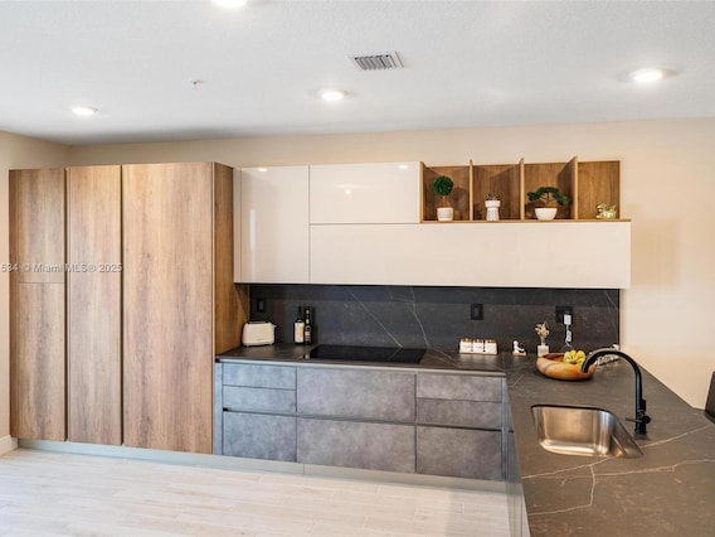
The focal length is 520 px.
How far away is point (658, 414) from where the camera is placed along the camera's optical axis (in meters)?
2.19

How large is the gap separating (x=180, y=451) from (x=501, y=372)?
2328 millimetres

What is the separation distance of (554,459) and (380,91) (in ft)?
6.87

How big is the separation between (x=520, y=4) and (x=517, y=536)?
196cm

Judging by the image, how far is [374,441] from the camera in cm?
338

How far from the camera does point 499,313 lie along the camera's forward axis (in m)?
3.70

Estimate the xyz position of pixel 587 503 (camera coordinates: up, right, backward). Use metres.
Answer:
(-0.64, 0.63, -1.40)

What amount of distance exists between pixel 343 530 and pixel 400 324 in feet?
4.90

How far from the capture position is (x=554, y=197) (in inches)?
134

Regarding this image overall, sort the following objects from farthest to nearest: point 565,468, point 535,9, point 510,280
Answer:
point 510,280 > point 535,9 > point 565,468

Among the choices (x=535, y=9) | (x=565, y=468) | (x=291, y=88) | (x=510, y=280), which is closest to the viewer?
(x=565, y=468)

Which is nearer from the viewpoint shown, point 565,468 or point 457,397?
point 565,468

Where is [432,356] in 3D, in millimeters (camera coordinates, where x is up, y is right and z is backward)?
(-607, 520, -3574)

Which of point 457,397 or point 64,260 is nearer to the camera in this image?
point 457,397

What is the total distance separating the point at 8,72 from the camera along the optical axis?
2639mm

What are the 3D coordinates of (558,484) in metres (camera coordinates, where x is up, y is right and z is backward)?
(-0.64, 0.59, -1.52)

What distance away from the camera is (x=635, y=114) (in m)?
3.34

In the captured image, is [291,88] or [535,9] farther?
[291,88]

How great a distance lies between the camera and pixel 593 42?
86.8 inches

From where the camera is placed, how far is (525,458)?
1.71 metres

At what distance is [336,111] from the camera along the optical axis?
332 cm

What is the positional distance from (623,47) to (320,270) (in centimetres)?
226

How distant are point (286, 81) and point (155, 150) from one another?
1998 mm
